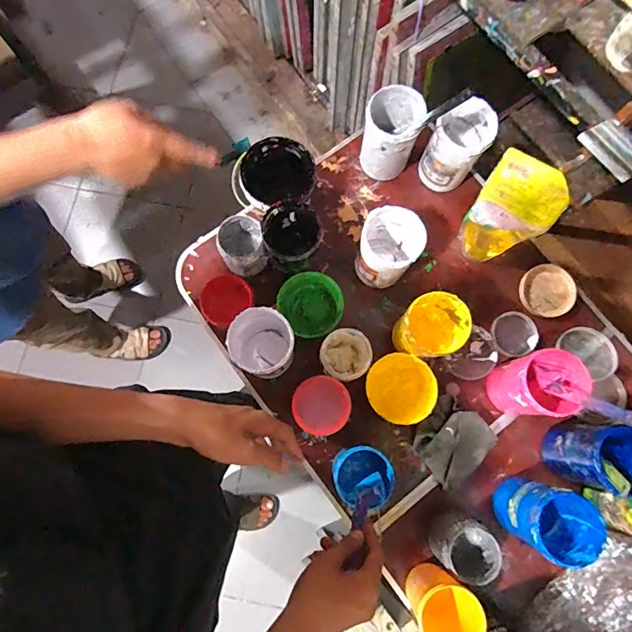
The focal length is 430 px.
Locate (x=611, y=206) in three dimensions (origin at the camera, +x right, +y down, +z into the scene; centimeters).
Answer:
(91.2, -33.9, 133.8)

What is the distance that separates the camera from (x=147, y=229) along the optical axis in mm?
1562

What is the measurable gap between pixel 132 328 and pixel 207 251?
73.5 cm

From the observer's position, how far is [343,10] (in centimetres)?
104.3

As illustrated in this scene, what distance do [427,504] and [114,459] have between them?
1.721 ft

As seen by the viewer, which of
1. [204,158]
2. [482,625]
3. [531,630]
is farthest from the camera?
[531,630]

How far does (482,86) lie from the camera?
1.14 meters

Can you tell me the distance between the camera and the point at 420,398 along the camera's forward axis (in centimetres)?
70.2

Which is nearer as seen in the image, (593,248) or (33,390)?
(33,390)

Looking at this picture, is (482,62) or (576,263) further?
(576,263)

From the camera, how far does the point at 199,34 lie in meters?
1.62

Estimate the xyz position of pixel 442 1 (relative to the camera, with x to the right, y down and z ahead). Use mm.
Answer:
(285, -707, 972)

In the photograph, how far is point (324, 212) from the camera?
32.10 inches

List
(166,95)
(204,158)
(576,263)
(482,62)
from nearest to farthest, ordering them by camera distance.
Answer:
(204,158) < (482,62) < (576,263) < (166,95)

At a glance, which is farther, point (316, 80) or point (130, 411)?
point (316, 80)

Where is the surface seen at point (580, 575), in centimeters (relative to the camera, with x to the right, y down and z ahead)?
(41.2, 40.4, 67.4)

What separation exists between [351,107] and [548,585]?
1248mm

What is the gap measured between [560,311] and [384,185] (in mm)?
395

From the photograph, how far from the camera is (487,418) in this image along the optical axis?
74.7cm

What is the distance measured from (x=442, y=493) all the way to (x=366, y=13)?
1050 millimetres

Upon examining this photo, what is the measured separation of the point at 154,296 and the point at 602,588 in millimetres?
1384

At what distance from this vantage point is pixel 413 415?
0.69 meters

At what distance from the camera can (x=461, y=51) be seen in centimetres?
106.5
